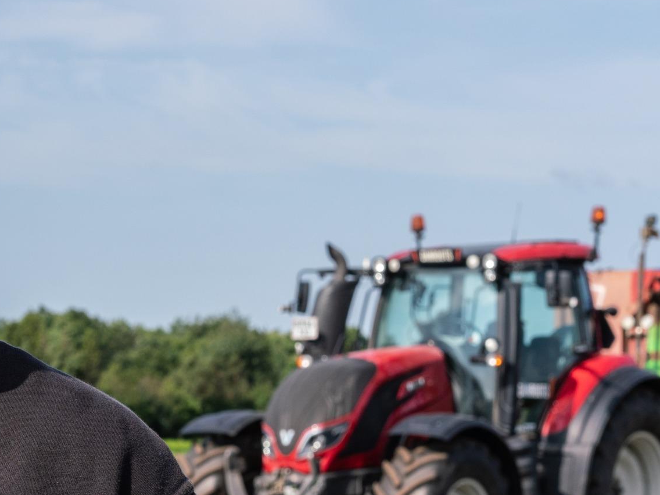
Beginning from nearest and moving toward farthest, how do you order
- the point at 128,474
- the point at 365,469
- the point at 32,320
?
the point at 128,474
the point at 365,469
the point at 32,320

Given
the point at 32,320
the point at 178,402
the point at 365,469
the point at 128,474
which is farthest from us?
the point at 32,320

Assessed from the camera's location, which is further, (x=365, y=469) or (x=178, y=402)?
(x=178, y=402)

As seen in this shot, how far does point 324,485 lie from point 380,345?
6.00 feet

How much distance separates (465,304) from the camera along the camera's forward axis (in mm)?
10960

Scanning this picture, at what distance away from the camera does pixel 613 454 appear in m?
10.9

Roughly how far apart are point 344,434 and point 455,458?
2.23 ft

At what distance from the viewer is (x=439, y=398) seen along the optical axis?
34.8ft

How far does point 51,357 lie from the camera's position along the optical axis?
4397 cm

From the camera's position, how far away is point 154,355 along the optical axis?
46.2m

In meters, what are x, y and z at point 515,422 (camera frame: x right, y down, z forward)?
(1.23, 1.17, 10.72)

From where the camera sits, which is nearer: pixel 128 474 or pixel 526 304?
pixel 128 474

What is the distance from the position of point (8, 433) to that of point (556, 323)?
9599 millimetres

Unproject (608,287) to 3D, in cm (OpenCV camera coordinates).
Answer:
(226, 34, 1332)

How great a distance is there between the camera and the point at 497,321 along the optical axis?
1082 cm

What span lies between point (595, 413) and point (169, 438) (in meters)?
27.3

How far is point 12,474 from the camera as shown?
1647 millimetres

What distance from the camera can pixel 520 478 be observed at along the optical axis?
10.3 metres

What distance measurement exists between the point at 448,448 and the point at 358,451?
563mm

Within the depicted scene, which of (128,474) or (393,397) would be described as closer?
(128,474)

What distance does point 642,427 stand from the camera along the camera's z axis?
11348 mm

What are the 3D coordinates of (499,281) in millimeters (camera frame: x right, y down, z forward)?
(1123, 230, 10772)

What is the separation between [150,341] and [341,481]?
4035cm
